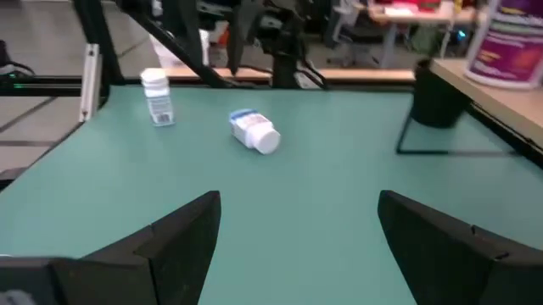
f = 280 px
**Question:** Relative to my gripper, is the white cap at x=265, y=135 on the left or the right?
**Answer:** left

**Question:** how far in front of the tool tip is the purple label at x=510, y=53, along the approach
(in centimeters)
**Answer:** 16.3cm

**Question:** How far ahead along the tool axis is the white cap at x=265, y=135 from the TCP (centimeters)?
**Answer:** 28.2cm

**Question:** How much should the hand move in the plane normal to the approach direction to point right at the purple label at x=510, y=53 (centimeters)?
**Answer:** 20.1cm to the right, 5.4cm up

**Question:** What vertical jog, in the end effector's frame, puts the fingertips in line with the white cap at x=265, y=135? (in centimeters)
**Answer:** 6.0cm down

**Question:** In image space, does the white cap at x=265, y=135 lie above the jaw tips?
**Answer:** yes

